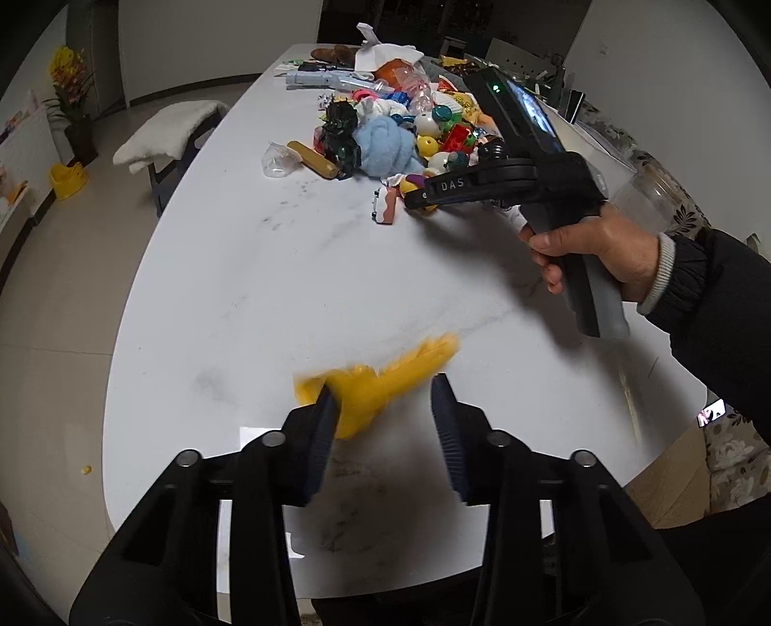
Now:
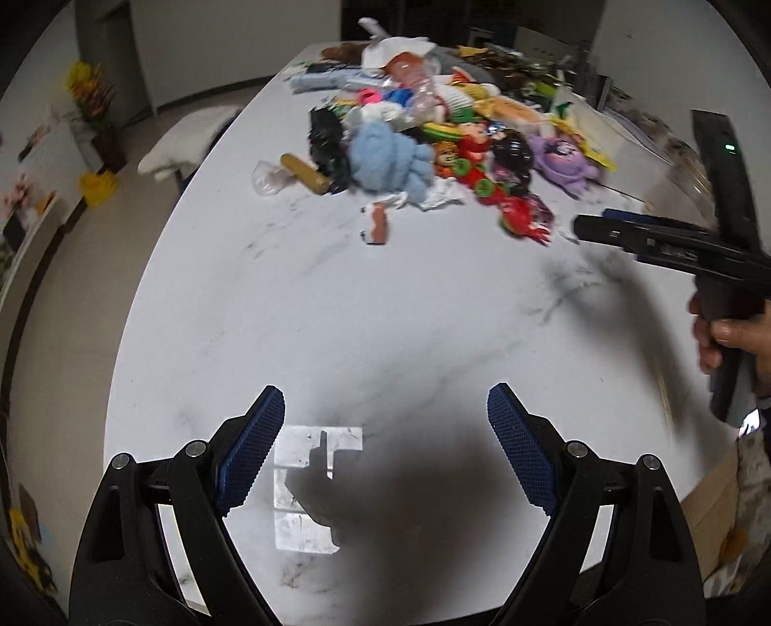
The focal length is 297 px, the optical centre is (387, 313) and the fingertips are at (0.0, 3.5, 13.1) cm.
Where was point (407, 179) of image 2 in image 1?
[408, 169]
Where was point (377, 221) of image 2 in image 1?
[388, 203]
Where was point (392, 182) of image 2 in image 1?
[396, 171]
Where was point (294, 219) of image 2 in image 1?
[306, 199]
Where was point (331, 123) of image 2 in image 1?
[349, 114]
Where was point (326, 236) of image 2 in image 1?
[338, 215]
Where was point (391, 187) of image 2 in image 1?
[394, 176]
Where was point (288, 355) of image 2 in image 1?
[309, 321]
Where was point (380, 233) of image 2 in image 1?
[390, 214]
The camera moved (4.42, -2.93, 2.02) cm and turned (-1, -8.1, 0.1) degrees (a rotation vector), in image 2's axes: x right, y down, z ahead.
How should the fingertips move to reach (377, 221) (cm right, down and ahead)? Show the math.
In image 1: (388, 203)
Lens distortion: small
Without the rotation = (388, 203) rotated by (1, 8.1, -0.1) degrees = (430, 196)
Parallax in x = 430 - 377 = 53 px
Pixels from centre = 430 - 387 = 43 px
Depth = (focal length · move right - pixels from centre · move ahead) / parallax = (297 · 4.42 - 43 · 2.02) / 53 = (1312.74 - 86.86) / 53 = 1225.88 / 53 = 23.1 cm
Right of the camera ≈ -0.8 cm
Down from the camera ≈ -7.4 cm
From the fingertips = (right, down, depth) - fingertips = (-0.8, -7.4, 23.1) - (0.0, 3.5, 13.1) = (-0.8, -10.9, 10.0) cm
Would the fingertips close on that exact spot? no
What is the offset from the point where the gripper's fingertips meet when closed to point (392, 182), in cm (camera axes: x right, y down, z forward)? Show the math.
In image 1: (396, 171)
Lens distortion: small
Without the rotation = (396, 171) rotated by (1, 8.1, -0.1) degrees = (438, 162)
Parallax in x = 438 - 392 = 46 px
Pixels from centre = 438 - 387 = 51 px
Depth = (focal length · move right - pixels from centre · move ahead) / parallax = (297 · 4.42 - 51 · 2.02) / 46 = (1312.74 - 103.02) / 46 = 1209.72 / 46 = 26.3 cm
Right of the camera ≈ 0.5 cm
Down from the camera ≈ -12.4 cm
From the fingertips = (right, down, depth) - fingertips = (0.5, -12.4, 26.3) - (0.0, 3.5, 13.1) = (0.5, -15.9, 13.2) cm
Would the fingertips close on that exact spot? no
